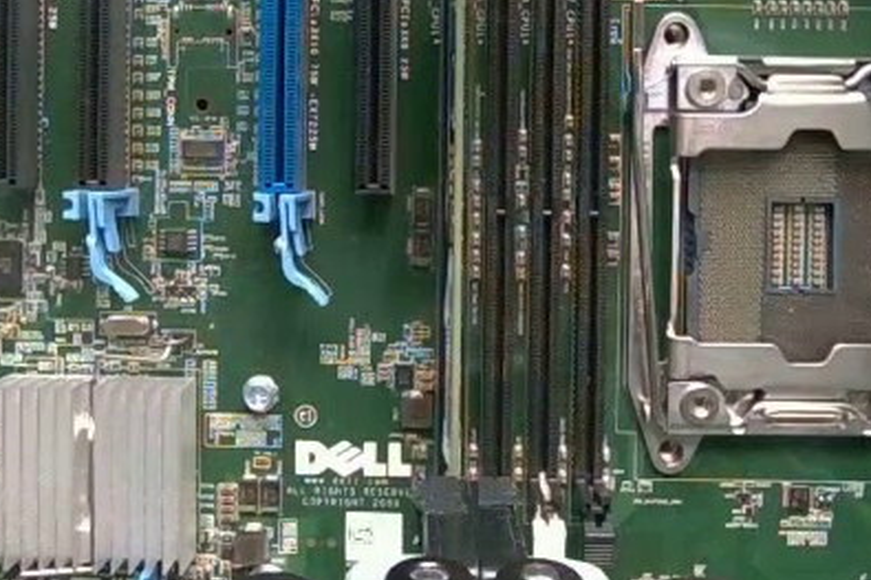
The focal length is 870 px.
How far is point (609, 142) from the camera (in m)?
0.20
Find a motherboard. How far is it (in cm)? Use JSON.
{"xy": [389, 71], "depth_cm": 19.6}
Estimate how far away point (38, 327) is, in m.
0.20
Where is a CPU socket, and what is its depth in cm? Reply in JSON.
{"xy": [790, 179], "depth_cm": 19.7}
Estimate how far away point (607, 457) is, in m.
0.20
